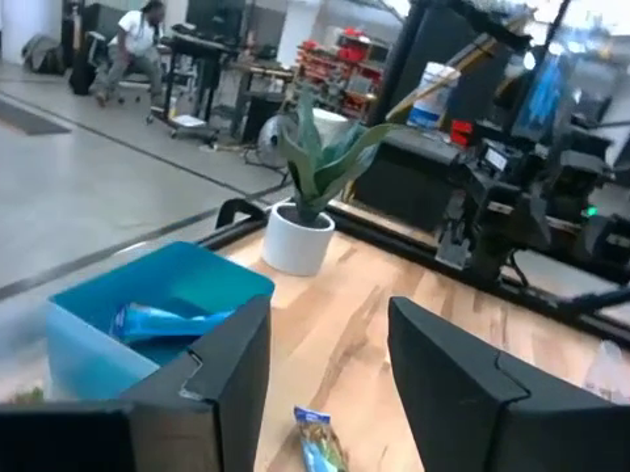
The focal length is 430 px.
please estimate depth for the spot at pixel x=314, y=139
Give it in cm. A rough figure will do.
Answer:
57 cm
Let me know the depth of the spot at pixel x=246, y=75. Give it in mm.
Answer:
4129 mm
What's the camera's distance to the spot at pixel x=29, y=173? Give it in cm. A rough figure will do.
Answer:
262 cm
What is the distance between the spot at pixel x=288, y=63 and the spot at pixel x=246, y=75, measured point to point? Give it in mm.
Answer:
467 mm
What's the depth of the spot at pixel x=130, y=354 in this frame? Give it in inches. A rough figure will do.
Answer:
11 in
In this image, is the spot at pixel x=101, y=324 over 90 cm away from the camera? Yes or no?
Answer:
No
